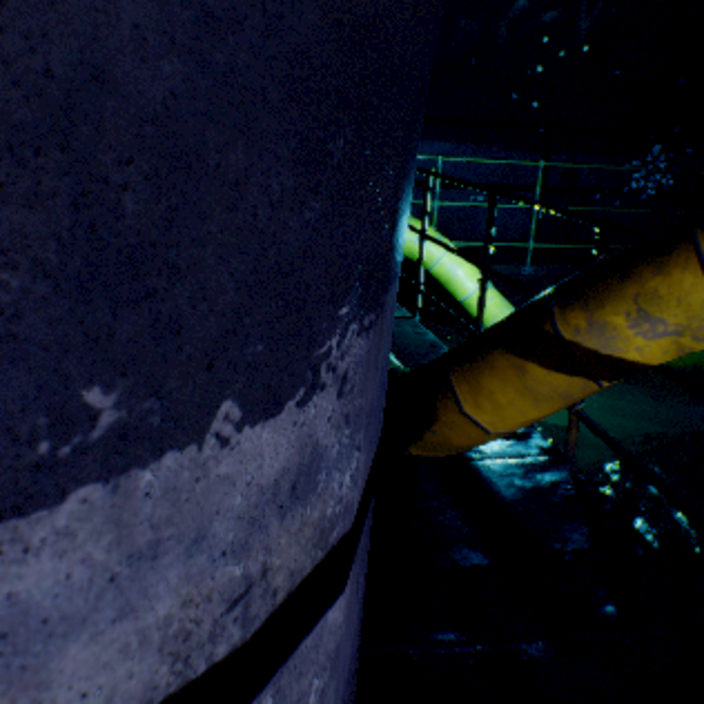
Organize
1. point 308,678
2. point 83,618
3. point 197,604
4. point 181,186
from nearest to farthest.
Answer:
point 181,186 < point 83,618 < point 197,604 < point 308,678

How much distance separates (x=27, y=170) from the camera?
577 mm

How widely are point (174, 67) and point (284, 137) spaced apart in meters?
0.17

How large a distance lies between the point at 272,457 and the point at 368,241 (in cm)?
35

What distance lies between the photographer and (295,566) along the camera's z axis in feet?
3.67

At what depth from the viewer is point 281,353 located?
0.92 metres

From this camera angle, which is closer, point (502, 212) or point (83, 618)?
point (83, 618)

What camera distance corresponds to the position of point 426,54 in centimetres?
122

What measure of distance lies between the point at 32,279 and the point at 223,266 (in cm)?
22

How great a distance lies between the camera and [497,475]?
352 centimetres

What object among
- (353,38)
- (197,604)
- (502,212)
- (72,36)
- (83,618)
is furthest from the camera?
(502,212)

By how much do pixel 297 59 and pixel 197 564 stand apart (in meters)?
0.61

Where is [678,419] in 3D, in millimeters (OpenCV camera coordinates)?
(2891, 574, 6409)

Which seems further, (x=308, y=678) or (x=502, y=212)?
(x=502, y=212)

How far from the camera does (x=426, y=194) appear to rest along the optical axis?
18.7 ft

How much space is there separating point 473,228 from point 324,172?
909 cm

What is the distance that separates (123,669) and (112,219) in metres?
0.53

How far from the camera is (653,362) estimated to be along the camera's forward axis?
242 cm

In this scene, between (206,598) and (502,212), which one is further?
(502,212)

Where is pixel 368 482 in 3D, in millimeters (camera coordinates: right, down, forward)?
(33, 261, 1490)

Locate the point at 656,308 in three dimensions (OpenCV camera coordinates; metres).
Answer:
(0.98, -0.15, 2.29)

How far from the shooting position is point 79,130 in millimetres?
597

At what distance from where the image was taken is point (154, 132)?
2.15ft
